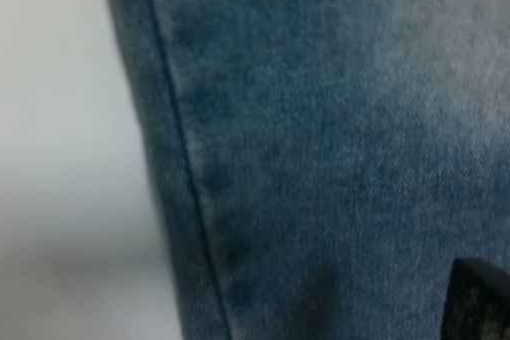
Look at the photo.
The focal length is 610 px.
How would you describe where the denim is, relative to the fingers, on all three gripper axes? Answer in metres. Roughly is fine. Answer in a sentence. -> Using the gripper's own axes, the move from the fingertips to the denim is 0.03 m right, 0.04 m up and 0.05 m forward.
